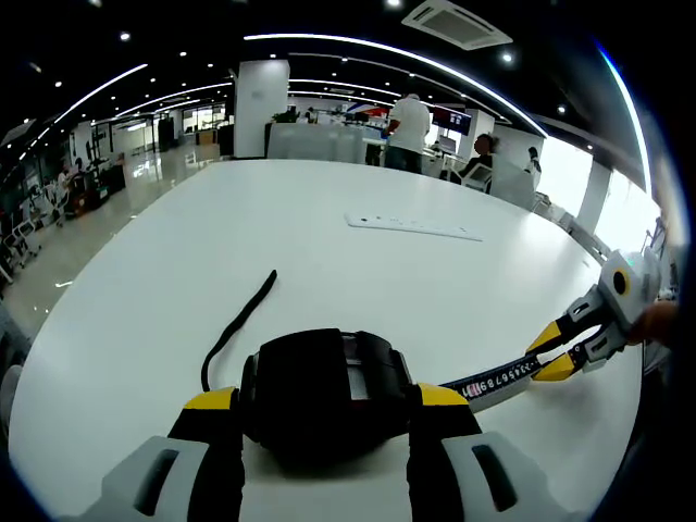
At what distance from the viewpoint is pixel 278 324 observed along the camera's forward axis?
0.652ft

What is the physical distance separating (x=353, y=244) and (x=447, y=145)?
4908 millimetres

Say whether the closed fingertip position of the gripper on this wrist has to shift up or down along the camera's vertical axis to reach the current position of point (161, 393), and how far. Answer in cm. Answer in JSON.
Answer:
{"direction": "down", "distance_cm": 3.2}

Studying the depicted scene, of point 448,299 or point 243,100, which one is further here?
point 243,100

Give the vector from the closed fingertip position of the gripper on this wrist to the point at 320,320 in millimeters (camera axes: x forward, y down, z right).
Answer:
(93, -18, -18)

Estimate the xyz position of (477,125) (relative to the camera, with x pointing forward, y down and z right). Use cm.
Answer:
(439.4, -409.2, 386.7)

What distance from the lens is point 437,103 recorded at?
473.0cm

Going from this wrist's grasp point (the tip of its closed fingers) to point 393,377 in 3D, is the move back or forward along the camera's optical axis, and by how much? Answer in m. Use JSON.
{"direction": "back", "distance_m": 0.030}

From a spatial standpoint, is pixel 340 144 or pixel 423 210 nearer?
pixel 423 210

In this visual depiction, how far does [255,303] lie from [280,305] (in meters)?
0.024

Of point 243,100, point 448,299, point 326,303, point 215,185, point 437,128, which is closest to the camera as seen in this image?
point 326,303

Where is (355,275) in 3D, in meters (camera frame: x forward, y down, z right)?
(0.268, 0.000, 0.022)

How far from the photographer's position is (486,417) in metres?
0.137

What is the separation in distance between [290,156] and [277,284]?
3.221ft

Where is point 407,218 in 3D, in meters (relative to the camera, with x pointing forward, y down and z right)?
(0.442, -0.117, 0.144)

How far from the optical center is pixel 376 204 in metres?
0.476

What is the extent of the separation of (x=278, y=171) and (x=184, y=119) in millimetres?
5997

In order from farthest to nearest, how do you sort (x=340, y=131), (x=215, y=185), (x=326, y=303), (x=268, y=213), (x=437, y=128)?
(x=437, y=128), (x=340, y=131), (x=215, y=185), (x=268, y=213), (x=326, y=303)

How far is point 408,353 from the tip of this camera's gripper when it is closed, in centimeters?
9.5

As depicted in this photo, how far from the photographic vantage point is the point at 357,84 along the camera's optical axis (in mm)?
4655

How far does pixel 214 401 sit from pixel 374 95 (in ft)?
23.129

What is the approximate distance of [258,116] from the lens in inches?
159.05

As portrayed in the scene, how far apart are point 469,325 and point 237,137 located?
5.530 metres

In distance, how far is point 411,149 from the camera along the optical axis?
2.610 meters

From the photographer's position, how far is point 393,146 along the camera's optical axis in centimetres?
269.1

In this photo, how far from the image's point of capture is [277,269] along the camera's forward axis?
0.852 ft

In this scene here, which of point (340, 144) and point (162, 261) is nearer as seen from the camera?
point (162, 261)
